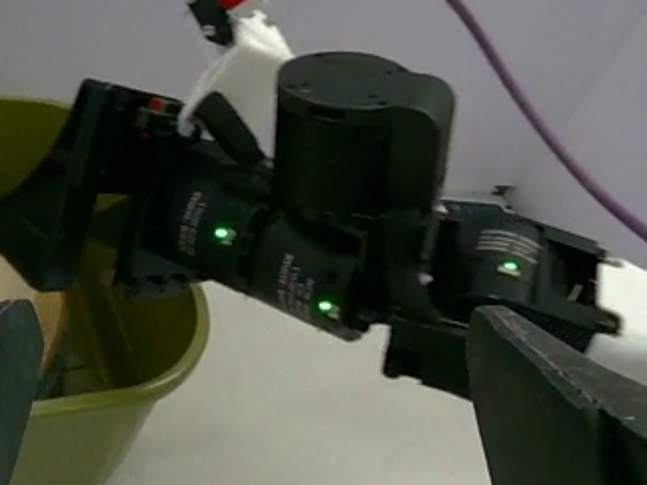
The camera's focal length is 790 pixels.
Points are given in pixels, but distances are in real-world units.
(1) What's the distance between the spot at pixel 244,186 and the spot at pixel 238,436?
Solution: The 3D distance between the spot at pixel 244,186 and the spot at pixel 238,436 comes to 13.3 inches.
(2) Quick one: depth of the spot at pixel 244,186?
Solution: The z-distance from the camera to the spot at pixel 244,186 is 14.0 inches.
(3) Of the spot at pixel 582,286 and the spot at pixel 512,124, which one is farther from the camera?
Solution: Checking the spot at pixel 512,124 against the spot at pixel 582,286, the farther from the camera turns out to be the spot at pixel 512,124.
